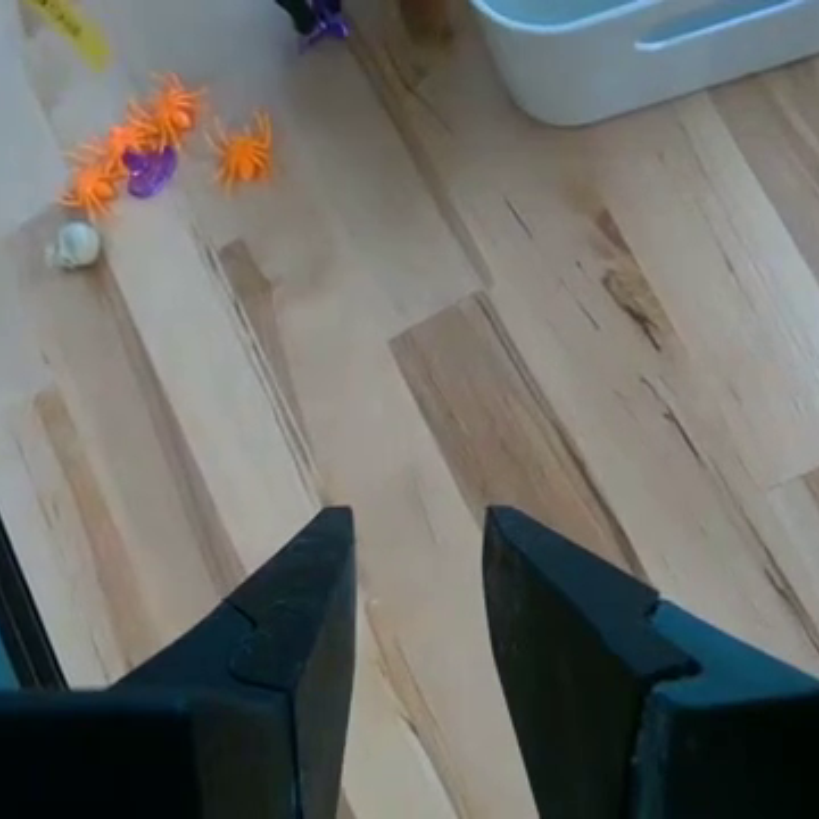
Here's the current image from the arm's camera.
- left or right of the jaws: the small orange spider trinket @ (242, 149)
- left
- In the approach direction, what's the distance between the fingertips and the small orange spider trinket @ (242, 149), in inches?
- roughly 8.2 inches
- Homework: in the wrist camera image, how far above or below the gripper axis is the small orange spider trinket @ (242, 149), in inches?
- 2.0 inches up
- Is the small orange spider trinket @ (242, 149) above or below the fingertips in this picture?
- above
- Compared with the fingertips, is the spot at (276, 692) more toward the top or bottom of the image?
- bottom
